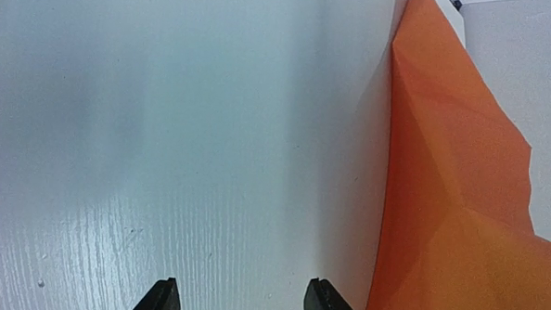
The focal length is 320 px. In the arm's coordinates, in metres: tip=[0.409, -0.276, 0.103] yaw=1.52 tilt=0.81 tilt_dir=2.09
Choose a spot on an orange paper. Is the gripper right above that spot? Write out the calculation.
Orange paper: pixel (461, 291)
Going straight down, the gripper lands at: (135, 220)
Offset right in the image ≈ 0.182 m
Offset up in the image ≈ -0.077 m
Image right, in the arm's axes = (cos(yaw), sin(yaw)) = (cos(1.52), sin(1.52)) = (0.051, 0.999)
Image up, in the arm's axes = (-sin(yaw), cos(yaw)) = (-0.999, 0.051)
Move = offset right * image right + offset up * image up = 0.182 * (0.051, 0.999) + (-0.077) * (-0.999, 0.051) = (0.086, 0.178) m
Goal = tip + move = (0.409, -0.276) + (0.086, 0.178) = (0.495, -0.098) m
Distance to move = sqrt(0.086^2 + 0.178^2) = 0.198 m
Lined up (within 0.02 m)? 0.198 >= 0.02, so no
